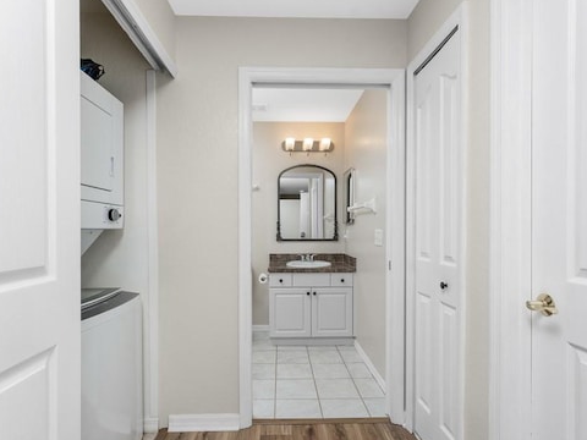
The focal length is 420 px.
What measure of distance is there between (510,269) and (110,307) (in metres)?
1.69

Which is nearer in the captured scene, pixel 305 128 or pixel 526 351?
pixel 526 351

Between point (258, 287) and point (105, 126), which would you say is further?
point (258, 287)

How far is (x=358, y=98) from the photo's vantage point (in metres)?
4.11

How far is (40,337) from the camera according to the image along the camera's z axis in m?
1.01

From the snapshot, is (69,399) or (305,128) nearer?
(69,399)

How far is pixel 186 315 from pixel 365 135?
2.25 m

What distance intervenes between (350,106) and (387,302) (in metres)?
2.47

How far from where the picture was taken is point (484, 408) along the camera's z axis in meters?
1.54

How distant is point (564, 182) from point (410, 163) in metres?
1.23

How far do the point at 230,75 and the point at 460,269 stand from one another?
171 cm

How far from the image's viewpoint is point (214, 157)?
252 cm

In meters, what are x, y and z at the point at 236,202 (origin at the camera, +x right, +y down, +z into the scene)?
(-0.33, -0.10, 2.51)

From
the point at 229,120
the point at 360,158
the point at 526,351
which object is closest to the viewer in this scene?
the point at 526,351

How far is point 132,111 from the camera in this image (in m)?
2.51

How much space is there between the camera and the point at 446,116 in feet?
6.47

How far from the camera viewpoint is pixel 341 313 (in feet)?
13.8

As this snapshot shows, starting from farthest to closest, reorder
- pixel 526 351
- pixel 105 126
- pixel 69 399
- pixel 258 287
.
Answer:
pixel 258 287 > pixel 105 126 > pixel 526 351 > pixel 69 399

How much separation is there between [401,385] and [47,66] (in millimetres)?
2336

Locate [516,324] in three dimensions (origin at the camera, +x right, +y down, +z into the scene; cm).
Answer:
(76, 36, 138)

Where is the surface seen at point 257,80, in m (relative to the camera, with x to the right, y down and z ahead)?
(-0.21, -0.83, 2.55)

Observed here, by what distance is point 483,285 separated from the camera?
61.7 inches

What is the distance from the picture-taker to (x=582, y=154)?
1.15m
